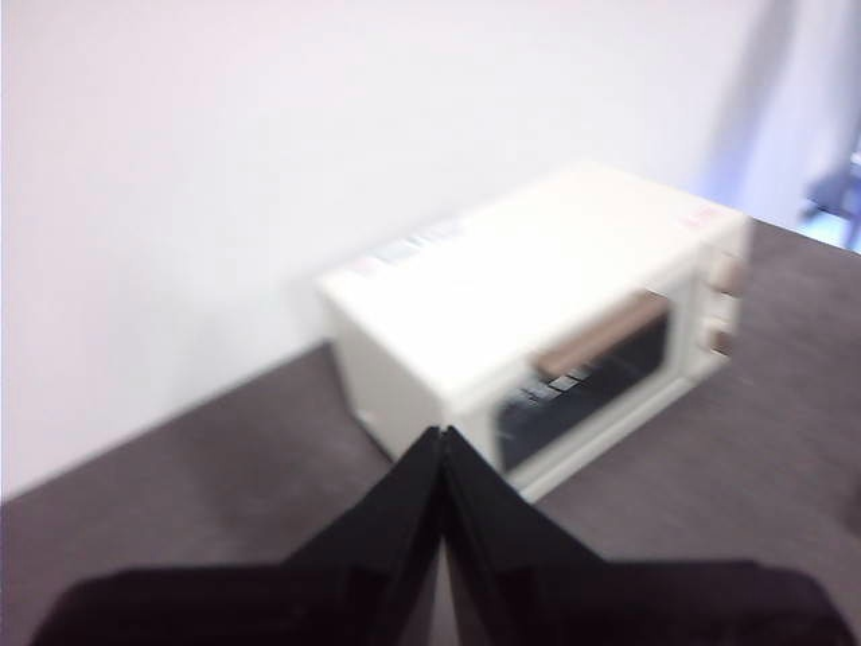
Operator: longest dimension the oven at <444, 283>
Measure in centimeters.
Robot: about 42.3 centimetres
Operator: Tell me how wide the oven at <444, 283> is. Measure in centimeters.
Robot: about 27.6 centimetres
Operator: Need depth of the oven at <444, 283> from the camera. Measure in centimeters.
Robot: about 53.6 centimetres
